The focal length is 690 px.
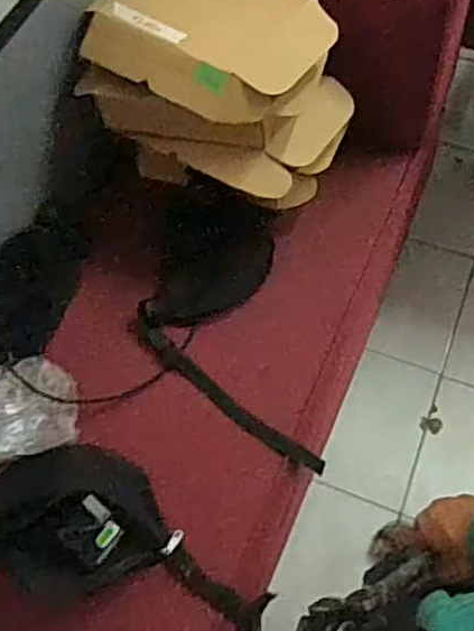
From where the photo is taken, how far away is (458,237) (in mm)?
1616

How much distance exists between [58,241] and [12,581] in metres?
0.477

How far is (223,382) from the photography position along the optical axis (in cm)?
114.9

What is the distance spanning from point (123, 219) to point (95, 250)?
0.217 feet

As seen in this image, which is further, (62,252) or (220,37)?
(62,252)

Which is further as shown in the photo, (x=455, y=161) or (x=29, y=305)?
(x=455, y=161)

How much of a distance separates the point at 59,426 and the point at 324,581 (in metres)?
0.602

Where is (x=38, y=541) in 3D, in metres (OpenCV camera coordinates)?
(-0.262, 0.297, 0.994)

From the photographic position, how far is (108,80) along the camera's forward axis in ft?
3.413

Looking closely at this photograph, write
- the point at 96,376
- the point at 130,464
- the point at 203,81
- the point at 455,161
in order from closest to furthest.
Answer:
1. the point at 203,81
2. the point at 130,464
3. the point at 96,376
4. the point at 455,161

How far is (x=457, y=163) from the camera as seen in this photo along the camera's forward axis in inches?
62.63

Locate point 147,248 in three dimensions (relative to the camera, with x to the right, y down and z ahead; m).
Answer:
(-0.143, -0.110, 1.120)

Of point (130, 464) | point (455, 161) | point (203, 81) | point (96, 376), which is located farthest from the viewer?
point (455, 161)

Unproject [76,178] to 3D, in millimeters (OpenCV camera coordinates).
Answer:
(-252, -217, 1093)

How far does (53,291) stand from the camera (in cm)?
110.4

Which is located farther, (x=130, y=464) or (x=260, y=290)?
(x=260, y=290)

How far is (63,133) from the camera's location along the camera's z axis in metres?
1.070

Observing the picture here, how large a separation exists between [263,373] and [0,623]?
494 millimetres

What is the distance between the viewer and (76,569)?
990 mm

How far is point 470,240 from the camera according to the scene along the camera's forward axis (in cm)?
159.9

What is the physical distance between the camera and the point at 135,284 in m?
1.131

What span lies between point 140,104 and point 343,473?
31.25 inches

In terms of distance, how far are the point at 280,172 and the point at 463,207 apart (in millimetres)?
757
